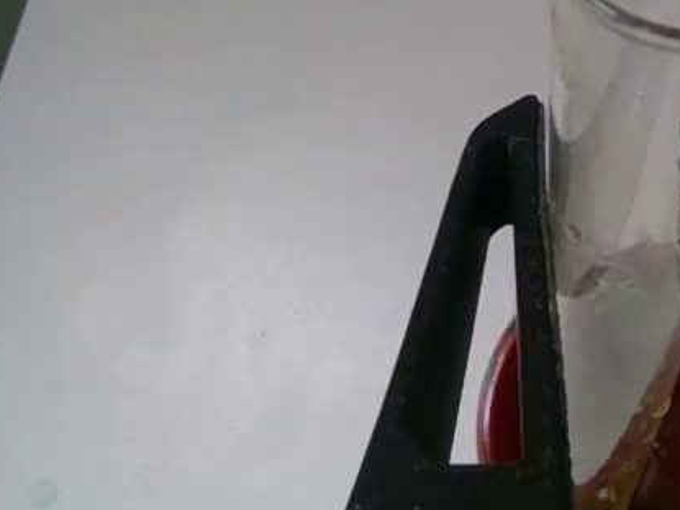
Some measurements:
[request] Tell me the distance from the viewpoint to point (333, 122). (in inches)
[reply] 14.5 in
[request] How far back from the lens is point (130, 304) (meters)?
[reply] 0.377 m
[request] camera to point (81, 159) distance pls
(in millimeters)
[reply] 398 mm
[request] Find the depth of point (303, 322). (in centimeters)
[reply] 35.4 cm
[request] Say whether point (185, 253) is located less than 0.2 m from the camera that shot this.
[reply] nope
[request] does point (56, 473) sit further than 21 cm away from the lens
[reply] yep
